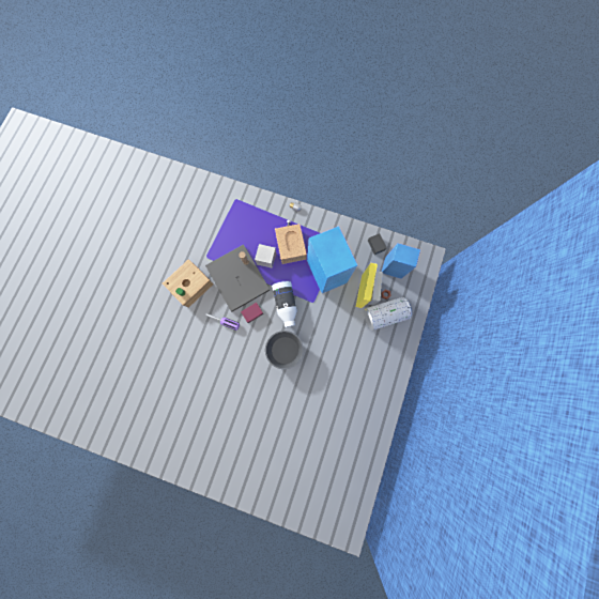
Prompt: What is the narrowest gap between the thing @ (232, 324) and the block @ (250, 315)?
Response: ~0.8 inches.

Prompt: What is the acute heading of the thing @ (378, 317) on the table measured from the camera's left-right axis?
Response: ~17°.

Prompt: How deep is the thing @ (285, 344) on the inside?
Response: ~2.2 inches.

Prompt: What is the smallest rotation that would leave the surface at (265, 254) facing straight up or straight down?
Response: ~0°.

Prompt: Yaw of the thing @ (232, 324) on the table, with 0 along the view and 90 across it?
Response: ~69°.

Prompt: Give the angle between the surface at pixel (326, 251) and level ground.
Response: ~0°.

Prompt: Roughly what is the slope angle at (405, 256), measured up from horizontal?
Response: ~0°.

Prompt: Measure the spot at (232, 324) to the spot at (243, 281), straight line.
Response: ~5.2 inches.

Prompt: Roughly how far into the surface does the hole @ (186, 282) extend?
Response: ~0.8 inches.

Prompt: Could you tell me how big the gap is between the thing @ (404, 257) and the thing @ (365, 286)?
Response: ~1.7 inches.

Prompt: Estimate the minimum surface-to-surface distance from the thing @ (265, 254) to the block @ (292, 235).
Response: ~0.4 inches.

